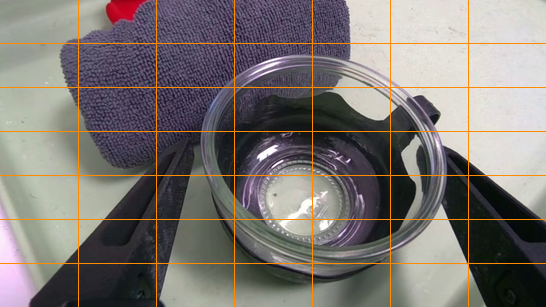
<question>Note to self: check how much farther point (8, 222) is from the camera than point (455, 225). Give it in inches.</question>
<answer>My estimate is 1.0 in.</answer>
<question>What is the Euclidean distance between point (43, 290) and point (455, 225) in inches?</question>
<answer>Around 4.4 in.</answer>
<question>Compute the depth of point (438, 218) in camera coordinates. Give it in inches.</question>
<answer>5.5 in, roughly.</answer>
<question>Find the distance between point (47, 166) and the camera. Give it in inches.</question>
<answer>The depth is 5.4 in.</answer>
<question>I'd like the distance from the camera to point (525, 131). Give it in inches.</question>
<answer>It's about 6.7 in away.</answer>
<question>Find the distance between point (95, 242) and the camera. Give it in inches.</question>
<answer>2.9 in.</answer>
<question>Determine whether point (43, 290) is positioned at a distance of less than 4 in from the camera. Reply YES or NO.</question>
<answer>YES</answer>
